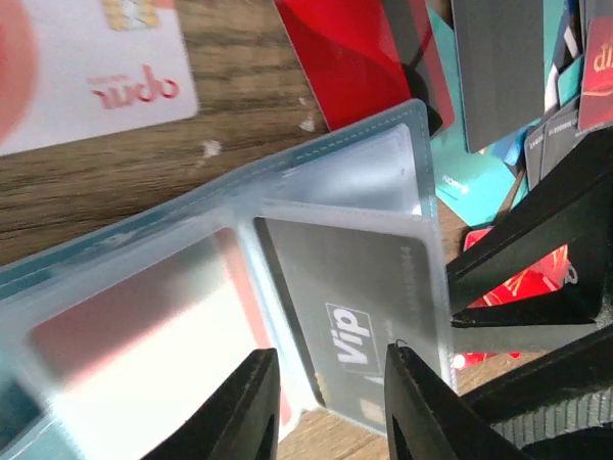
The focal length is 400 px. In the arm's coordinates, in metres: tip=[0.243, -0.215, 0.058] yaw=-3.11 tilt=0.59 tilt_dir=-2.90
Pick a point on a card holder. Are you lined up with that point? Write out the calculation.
Card holder: at (128, 321)
Where the gripper would land: (266, 304)
Error right in the picture ~ -0.039 m
Error up in the picture ~ 0.009 m, ignoring height (the point only appears below the landing spot because of the viewpoint)
Picture right, in the arm's axes = (cos(yaw), sin(yaw)) = (cos(-3.11), sin(-3.11)) = (-1.000, -0.032)
Picture up, in the arm's axes = (-sin(yaw), cos(yaw)) = (0.032, -1.000)
Move = error right * picture right + error up * picture up = -0.039 * (-1.000, -0.032) + 0.009 * (0.032, -1.000) = (0.039, -0.008) m
Goal = tip + move = (0.243, -0.215) + (0.039, -0.008) = (0.282, -0.223) m
Length of the move = sqrt(0.039**2 + (-0.008)**2) = 0.040 m
Lined up (within 0.02 m)? 0.040 >= 0.02, so no
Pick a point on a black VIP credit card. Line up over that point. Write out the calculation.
Black VIP credit card: at (352, 287)
Where the gripper would land: (266, 304)
Error right in the picture ~ 0.012 m
Error up in the picture ~ 0.015 m
Picture right, in the arm's axes = (cos(yaw), sin(yaw)) = (cos(-3.11), sin(-3.11)) = (-1.000, -0.032)
Picture up, in the arm's axes = (-sin(yaw), cos(yaw)) = (0.032, -1.000)
Move = error right * picture right + error up * picture up = 0.012 * (-1.000, -0.032) + 0.015 * (0.032, -1.000) = (-0.012, -0.015) m
Goal = tip + move = (0.243, -0.215) + (-0.012, -0.015) = (0.231, -0.230) m
Length of the move = sqrt((-0.012)**2 + (-0.015)**2) = 0.019 m
Already lined up (within 0.02 m)? 0.019 < 0.02, so yes
